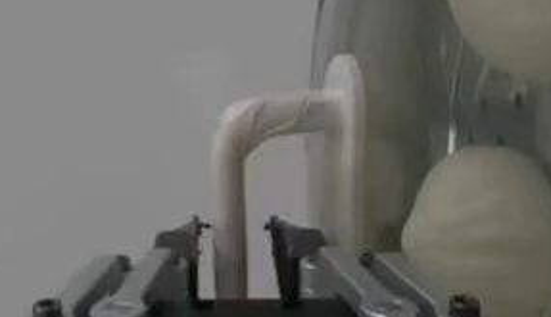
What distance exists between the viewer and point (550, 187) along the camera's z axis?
25.0 centimetres

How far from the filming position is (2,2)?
466 millimetres

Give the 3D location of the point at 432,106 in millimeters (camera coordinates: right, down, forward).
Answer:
(72, -25, 303)

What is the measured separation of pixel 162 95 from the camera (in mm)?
484

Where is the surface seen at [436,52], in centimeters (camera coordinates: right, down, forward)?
(7.2, -4.8, 29.1)

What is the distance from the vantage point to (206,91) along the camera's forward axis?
0.489 m

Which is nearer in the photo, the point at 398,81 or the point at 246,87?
the point at 398,81

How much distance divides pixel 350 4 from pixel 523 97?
80 mm

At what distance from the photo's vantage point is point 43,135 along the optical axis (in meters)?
0.472

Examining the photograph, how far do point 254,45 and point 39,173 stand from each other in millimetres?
194

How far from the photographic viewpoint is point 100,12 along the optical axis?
47.7 cm

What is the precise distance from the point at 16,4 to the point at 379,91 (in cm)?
31.5

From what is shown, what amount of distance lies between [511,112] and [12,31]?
0.367m

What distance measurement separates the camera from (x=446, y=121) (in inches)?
11.99

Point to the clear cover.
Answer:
(492, 24)

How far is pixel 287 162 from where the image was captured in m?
0.517

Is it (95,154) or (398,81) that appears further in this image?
(95,154)
